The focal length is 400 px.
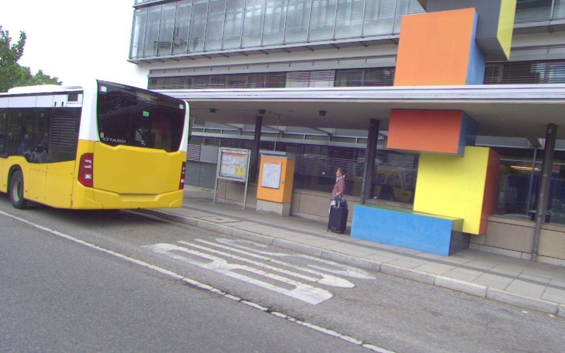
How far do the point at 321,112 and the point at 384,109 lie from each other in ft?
7.41

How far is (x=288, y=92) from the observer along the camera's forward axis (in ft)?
39.0

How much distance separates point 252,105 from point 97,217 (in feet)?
17.0

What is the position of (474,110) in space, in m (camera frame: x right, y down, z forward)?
(4.33, -1.43, 8.79)

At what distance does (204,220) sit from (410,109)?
19.0 ft

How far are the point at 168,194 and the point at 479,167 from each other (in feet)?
24.6

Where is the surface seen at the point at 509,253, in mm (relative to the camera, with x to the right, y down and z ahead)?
(5605, 1840, 9453)

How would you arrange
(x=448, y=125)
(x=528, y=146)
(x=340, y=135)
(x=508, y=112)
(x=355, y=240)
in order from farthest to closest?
1. (x=340, y=135)
2. (x=528, y=146)
3. (x=355, y=240)
4. (x=448, y=125)
5. (x=508, y=112)

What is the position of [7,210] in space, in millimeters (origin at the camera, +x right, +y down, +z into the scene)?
(-6685, 811, 10637)

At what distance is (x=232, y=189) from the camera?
1547cm

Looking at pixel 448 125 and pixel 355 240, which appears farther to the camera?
pixel 355 240

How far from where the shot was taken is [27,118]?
50.5 ft

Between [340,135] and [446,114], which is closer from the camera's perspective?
[446,114]

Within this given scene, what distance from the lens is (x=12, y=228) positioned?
847cm

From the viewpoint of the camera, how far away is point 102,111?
28.9 feet

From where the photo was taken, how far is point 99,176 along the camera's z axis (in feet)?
29.3

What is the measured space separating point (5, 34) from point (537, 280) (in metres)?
28.7

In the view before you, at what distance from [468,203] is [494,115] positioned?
2.07 meters

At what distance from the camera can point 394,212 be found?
938cm

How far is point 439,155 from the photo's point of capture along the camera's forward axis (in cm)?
974

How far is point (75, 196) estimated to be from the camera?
8.86m

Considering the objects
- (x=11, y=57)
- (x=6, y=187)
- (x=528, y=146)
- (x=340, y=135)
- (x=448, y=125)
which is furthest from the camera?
(x=11, y=57)
